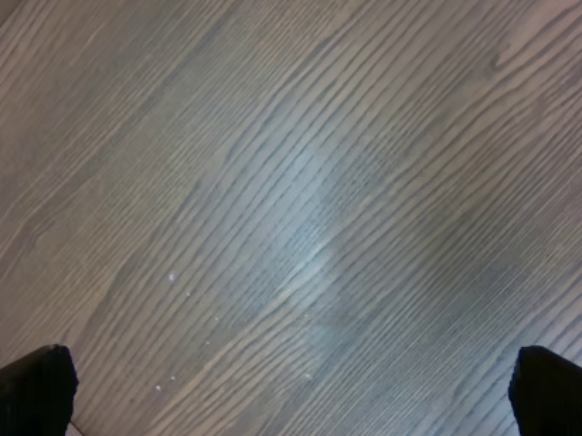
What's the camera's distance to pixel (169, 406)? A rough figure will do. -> 17 in.
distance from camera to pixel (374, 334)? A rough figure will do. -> 16 in.
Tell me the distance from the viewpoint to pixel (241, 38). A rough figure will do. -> 16 in.
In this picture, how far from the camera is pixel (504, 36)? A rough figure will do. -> 15 in.
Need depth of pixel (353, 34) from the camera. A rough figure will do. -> 15 in.
